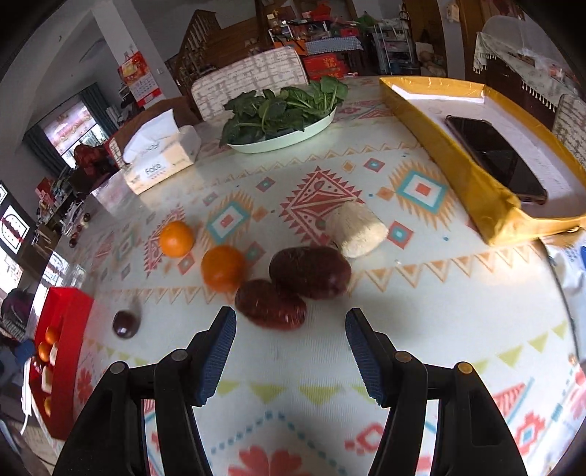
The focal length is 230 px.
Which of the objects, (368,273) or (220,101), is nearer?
(368,273)

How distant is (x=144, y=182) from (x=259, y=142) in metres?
0.237

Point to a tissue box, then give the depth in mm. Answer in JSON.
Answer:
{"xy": [161, 161], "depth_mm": 309}

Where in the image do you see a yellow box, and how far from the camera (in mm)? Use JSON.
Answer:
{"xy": [473, 176], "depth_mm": 112}

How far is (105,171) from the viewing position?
2.522m

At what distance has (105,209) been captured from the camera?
1.378 ft

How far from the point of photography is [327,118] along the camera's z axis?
9.89 inches

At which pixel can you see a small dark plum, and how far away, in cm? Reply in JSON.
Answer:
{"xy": [125, 323], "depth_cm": 15.6}

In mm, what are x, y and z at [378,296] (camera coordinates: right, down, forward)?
(55, 27, 129)

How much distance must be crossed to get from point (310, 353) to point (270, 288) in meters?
0.045

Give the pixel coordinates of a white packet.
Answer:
[571,267]

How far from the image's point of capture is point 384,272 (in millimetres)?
137

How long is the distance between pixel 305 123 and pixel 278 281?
0.201 metres

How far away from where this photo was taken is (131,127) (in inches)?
26.40

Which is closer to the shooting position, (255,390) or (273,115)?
(255,390)

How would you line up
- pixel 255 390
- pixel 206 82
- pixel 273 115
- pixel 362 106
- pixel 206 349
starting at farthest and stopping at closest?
pixel 206 82 → pixel 362 106 → pixel 273 115 → pixel 255 390 → pixel 206 349

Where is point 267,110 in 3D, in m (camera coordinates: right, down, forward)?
(-0.027, -0.176, 0.238)

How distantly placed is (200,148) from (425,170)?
0.378m

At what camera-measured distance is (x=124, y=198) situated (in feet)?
1.282

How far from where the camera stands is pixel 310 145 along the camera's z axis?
25.3 centimetres

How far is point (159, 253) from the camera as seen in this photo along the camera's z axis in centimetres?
22.3
